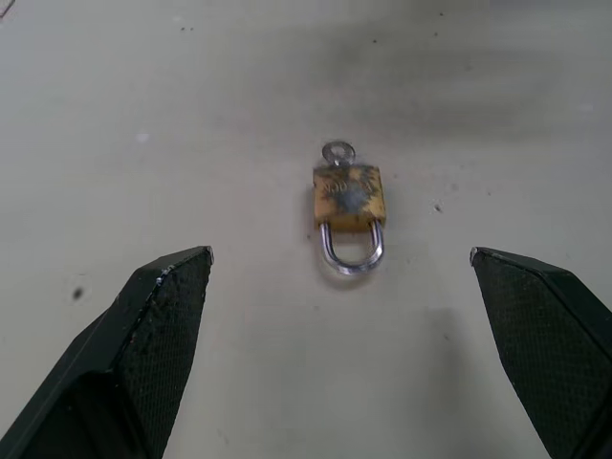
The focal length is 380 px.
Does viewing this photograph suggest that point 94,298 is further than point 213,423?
Yes

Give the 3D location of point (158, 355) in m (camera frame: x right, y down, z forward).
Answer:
(-0.027, 0.023, 0.070)

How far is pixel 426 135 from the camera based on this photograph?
0.148 meters

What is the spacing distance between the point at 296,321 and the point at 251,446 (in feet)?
0.109

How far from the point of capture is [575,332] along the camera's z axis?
2.53 inches

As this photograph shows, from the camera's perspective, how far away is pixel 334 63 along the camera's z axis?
17.3cm

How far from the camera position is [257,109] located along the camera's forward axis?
0.156 m

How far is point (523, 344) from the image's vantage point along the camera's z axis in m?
0.078

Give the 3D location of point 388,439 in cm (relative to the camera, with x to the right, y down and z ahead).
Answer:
(2.0, 5.1, 9.1)

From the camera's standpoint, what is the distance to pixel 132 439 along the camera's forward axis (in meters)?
0.062

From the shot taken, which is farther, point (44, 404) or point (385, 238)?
point (385, 238)

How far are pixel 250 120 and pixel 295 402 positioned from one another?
0.352 ft

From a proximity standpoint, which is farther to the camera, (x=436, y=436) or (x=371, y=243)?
(x=371, y=243)

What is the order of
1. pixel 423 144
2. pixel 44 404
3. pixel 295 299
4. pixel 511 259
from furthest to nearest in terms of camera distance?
pixel 423 144 → pixel 295 299 → pixel 511 259 → pixel 44 404

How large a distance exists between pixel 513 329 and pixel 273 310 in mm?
61

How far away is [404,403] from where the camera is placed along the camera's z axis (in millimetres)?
95

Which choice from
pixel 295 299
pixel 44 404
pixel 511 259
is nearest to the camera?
pixel 44 404

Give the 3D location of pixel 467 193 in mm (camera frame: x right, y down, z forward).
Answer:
(57, -13, 133)

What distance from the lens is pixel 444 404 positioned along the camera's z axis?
9.4 centimetres

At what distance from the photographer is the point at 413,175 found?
0.450 ft

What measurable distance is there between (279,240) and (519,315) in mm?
71

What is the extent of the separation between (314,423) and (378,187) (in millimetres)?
73
